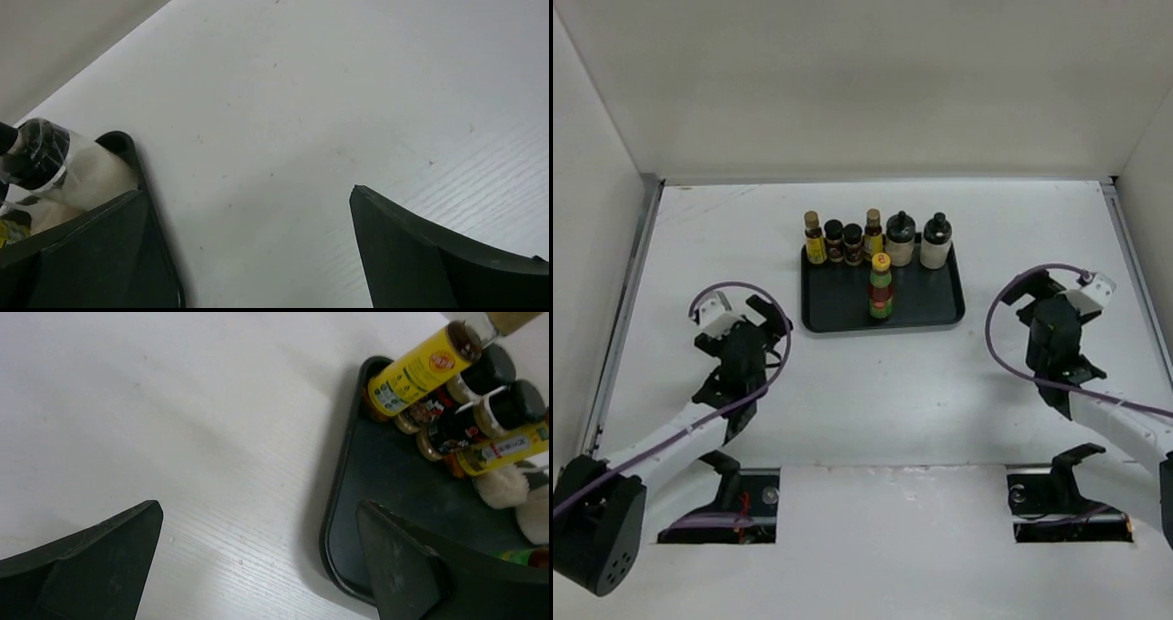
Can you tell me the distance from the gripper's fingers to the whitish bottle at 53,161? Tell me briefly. The fingertips are 8.4 in from the whitish bottle at 53,161.
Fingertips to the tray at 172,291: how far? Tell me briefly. Something like 7.6 in.
